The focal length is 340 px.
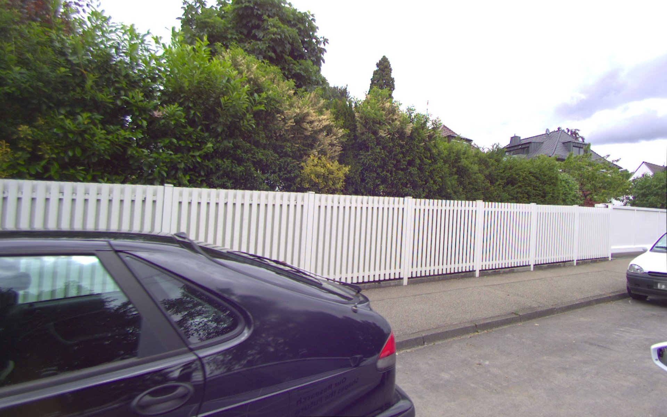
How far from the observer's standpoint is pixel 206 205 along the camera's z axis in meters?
4.89

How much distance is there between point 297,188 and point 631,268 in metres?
6.56

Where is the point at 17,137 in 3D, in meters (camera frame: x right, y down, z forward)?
(-3.86, -0.86, 4.14)

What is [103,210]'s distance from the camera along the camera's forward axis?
169 inches

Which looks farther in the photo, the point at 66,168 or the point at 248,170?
the point at 248,170

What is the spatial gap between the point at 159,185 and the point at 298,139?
91.6 inches

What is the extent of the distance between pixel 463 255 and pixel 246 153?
5.16 meters

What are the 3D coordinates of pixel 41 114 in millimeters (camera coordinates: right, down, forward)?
(-3545, -1118, 4114)

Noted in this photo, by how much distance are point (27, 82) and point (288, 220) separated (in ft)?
11.6

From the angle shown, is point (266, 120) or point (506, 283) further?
point (506, 283)

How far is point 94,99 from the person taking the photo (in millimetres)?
4331

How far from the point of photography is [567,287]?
6.85 metres

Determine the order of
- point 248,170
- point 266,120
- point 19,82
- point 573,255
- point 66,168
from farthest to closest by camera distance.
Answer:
point 573,255 → point 266,120 → point 248,170 → point 66,168 → point 19,82

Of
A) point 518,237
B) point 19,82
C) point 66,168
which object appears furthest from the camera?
point 518,237

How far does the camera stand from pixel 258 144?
221 inches

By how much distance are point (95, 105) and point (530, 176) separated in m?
10.3

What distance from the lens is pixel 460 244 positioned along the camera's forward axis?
24.9 feet

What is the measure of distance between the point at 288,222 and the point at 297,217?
0.63 ft

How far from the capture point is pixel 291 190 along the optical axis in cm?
557

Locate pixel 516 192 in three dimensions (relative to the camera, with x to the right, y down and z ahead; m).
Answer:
(4.99, -0.49, 9.44)

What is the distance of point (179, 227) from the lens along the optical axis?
15.4ft

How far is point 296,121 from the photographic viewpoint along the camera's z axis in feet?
18.4

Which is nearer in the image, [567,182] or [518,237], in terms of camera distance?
[518,237]
